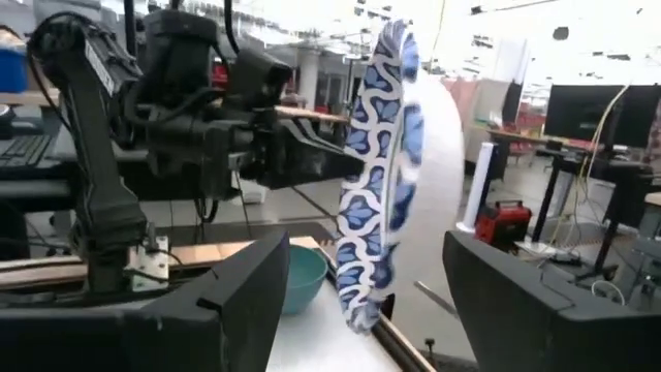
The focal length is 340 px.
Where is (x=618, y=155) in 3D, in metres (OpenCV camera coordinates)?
(1.896, -0.218, 2.203)

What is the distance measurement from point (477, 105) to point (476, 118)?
15.1 centimetres

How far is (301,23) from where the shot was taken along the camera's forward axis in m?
4.100

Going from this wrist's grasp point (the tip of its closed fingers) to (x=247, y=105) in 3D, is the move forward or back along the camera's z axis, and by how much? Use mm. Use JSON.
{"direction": "forward", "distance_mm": 202}

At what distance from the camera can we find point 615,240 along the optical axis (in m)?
2.363

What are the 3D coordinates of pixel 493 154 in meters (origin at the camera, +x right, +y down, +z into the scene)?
(1.595, -0.337, 3.326)

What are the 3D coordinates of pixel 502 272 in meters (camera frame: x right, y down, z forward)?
(0.038, 0.019, 0.075)

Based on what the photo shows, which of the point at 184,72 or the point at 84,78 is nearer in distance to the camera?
the point at 184,72

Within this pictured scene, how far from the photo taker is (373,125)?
283mm

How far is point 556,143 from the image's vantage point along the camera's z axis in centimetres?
246.2

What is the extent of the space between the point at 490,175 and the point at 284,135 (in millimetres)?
3503

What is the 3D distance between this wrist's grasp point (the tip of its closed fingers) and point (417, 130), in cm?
7.0

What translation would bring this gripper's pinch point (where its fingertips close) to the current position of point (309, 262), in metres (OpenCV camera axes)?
(-0.054, 0.117, 0.497)

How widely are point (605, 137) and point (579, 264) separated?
90.5 centimetres

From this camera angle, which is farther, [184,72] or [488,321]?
[184,72]

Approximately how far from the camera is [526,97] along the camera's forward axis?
13.372 feet

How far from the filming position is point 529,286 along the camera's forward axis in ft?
0.221

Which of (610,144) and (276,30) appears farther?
(276,30)

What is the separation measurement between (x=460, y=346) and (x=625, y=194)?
62.74 inches

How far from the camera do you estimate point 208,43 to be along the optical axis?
312mm

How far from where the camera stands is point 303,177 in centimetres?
30.1

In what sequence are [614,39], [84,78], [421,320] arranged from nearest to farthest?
[84,78] → [421,320] → [614,39]

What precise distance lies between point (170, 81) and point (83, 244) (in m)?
0.333

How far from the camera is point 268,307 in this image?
0.087 metres

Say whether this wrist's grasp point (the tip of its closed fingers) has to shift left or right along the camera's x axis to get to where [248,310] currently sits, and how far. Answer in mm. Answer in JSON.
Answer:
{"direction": "left", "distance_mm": 29}

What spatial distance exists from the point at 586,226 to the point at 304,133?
3.186 meters

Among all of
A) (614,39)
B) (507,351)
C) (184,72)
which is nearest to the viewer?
(507,351)
